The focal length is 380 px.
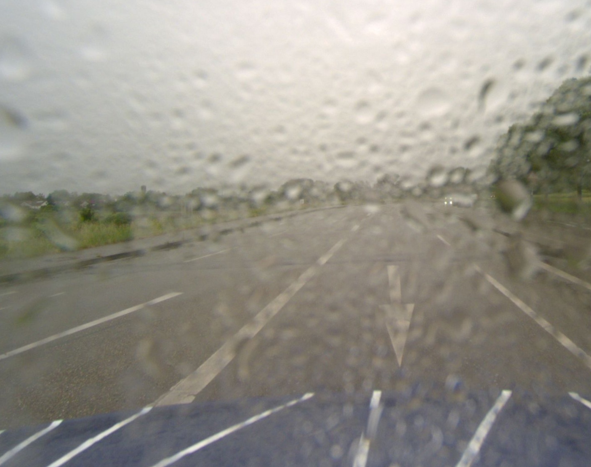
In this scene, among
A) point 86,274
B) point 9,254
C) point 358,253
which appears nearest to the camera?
point 358,253

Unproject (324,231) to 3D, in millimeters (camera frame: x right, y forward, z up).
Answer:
(1533, 18378, 132)

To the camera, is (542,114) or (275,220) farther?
(542,114)

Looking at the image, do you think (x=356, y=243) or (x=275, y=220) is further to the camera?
(x=275, y=220)

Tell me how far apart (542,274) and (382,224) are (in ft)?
43.7

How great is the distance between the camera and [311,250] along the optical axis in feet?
40.4

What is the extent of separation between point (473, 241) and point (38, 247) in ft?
47.6

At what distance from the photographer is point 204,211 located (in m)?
27.5

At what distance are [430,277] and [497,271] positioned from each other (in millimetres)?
1459

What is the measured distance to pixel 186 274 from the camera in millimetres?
9917

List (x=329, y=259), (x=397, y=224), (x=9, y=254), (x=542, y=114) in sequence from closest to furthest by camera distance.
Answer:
(x=329, y=259) → (x=9, y=254) → (x=397, y=224) → (x=542, y=114)

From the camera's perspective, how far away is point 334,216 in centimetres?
2953

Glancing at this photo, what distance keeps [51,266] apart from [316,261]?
24.4 feet

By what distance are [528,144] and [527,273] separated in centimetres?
3290

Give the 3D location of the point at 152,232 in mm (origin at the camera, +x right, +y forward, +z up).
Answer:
(-6128, 19249, 116)

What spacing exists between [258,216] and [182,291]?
2339 centimetres

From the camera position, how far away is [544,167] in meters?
37.9

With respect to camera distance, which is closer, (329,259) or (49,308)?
(49,308)

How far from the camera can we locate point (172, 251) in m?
16.0

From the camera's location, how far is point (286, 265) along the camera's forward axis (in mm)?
9923

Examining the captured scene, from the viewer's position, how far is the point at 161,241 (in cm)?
1735

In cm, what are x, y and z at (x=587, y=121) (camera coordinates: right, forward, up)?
(1924, 2137, 731)

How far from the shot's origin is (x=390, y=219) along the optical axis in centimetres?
2341
